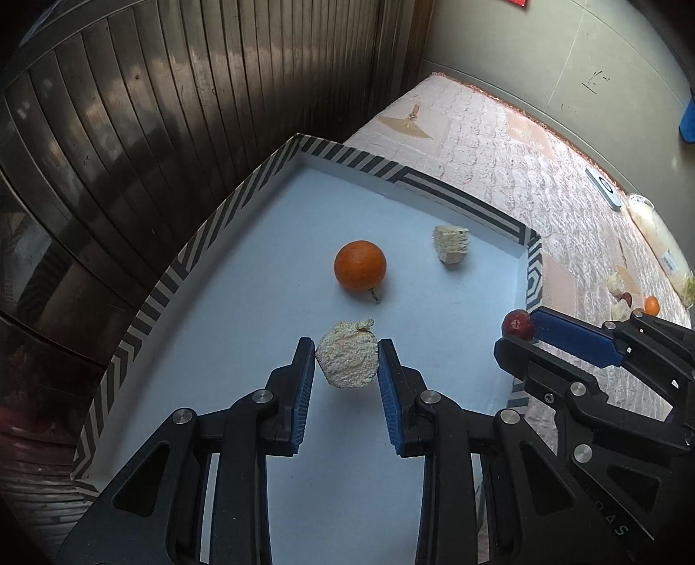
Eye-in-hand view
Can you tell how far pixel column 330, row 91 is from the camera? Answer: Roughly 37.7 centimetres
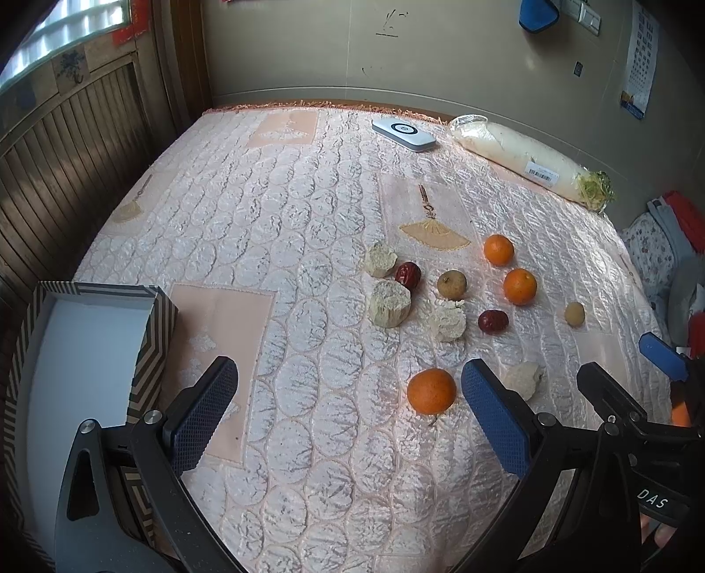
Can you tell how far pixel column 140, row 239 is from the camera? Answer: Roughly 23.7 centimetres
